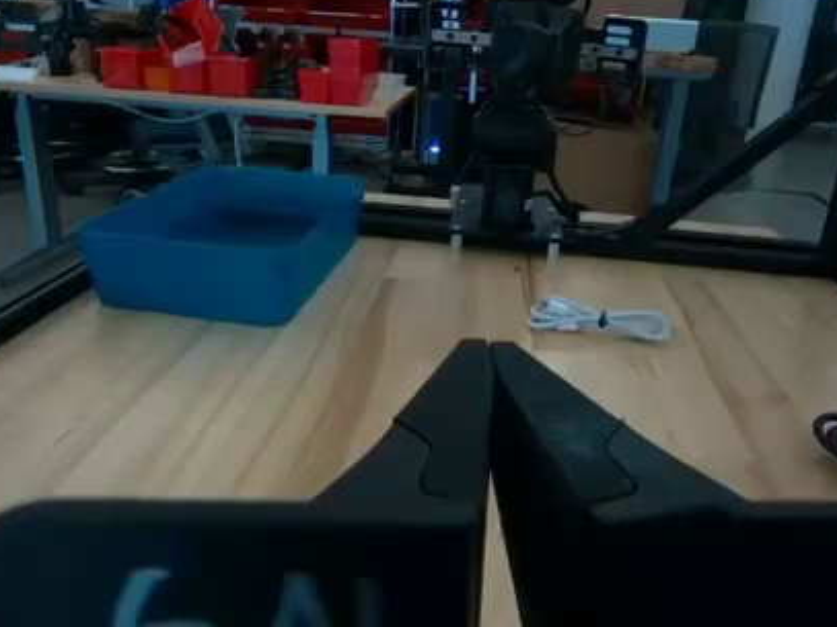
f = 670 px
**Please say distance from gripper finger tip until the blue tray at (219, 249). Measure in cm.**
approx. 43.9 centimetres

